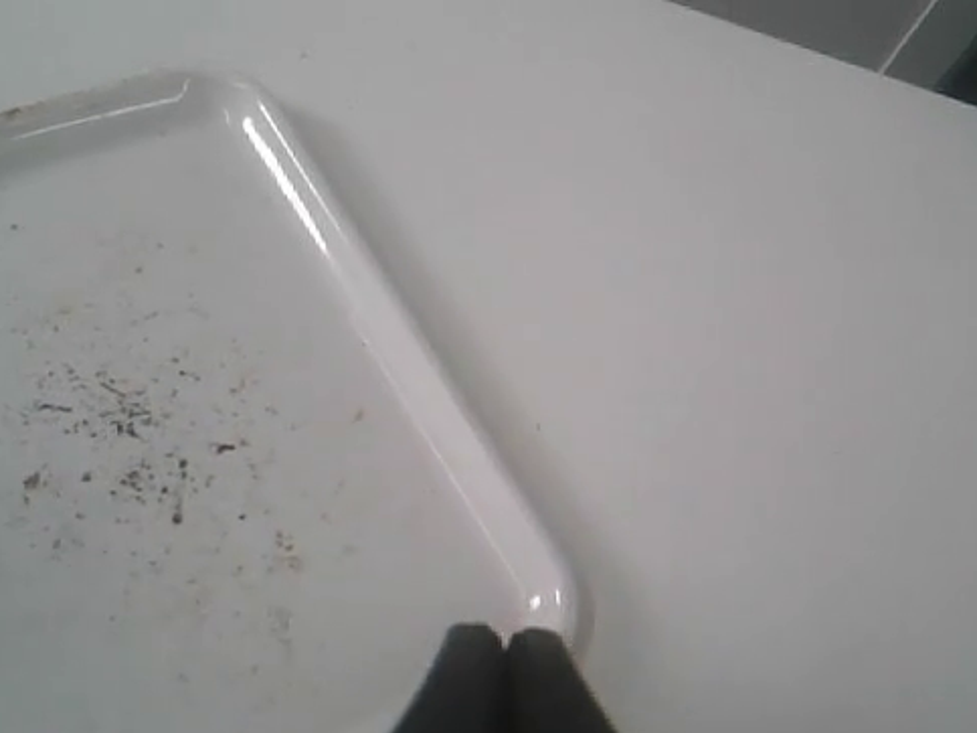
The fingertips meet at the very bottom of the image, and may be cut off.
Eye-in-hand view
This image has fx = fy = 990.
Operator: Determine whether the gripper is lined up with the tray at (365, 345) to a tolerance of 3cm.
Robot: No
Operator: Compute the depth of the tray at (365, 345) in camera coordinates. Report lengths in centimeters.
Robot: 34.7cm
